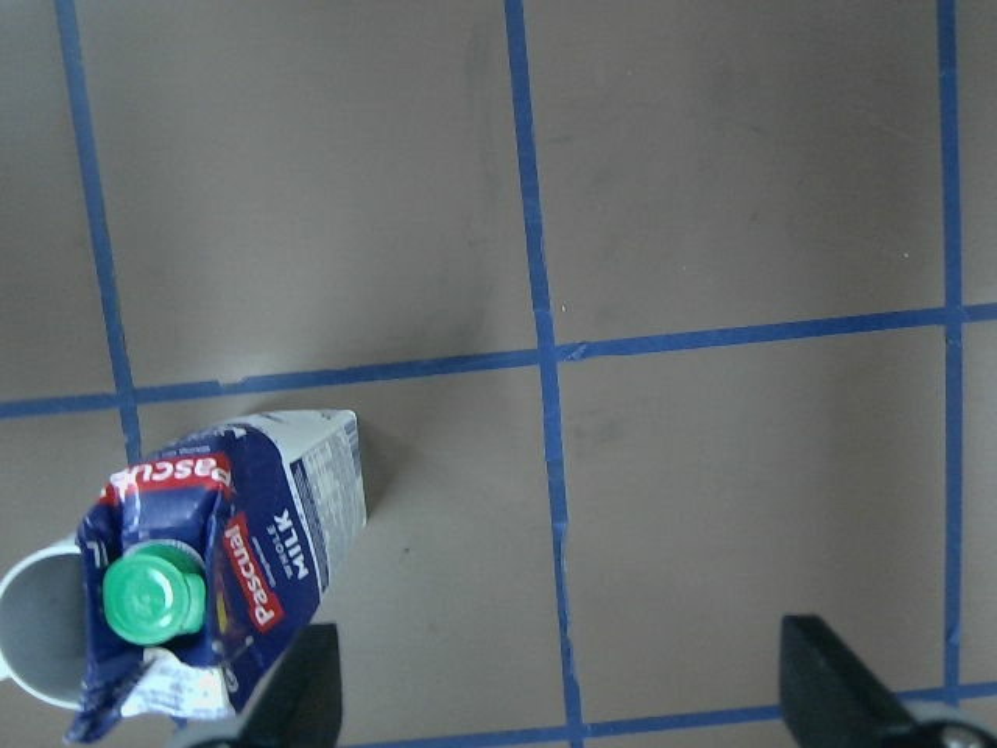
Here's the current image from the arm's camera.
How far left or right should I steer the arm to line up with the milk @ (x=220, y=563) in cm?
left 10.8
Tell me how much farther the gripper must advance to line up with the milk @ (x=220, y=563). Measure in cm. Leave out the unit.
8.6
